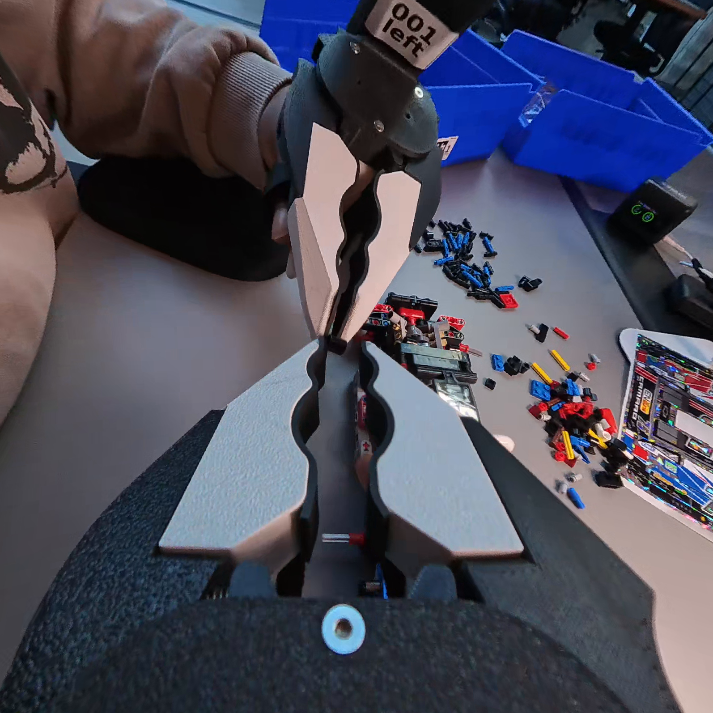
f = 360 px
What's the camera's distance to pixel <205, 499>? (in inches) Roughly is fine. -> 3 in
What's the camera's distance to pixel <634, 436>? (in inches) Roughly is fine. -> 13 in
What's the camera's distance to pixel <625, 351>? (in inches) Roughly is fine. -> 15 in
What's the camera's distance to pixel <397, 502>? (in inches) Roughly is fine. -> 3 in
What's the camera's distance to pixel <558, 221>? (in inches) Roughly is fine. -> 20 in
